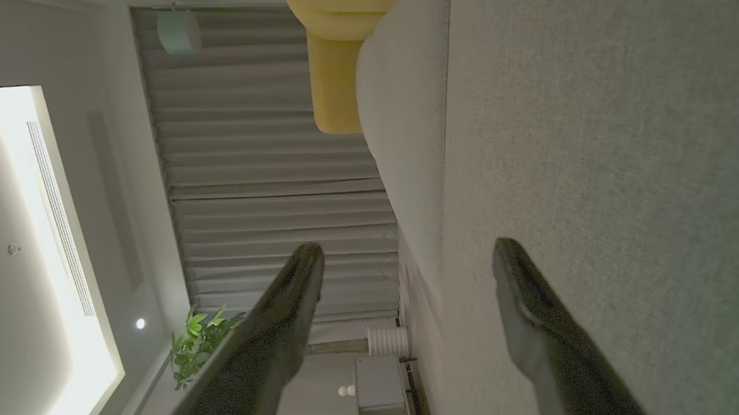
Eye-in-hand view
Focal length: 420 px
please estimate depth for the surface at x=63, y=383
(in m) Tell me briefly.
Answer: The depth is 2.90m.
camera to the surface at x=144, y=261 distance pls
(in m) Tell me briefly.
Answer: Maybe 3.90m.
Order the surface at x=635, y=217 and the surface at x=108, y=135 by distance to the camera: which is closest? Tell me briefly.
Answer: The surface at x=635, y=217 is closest.
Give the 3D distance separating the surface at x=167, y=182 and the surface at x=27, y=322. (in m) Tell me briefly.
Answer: It comes to 1.55m.
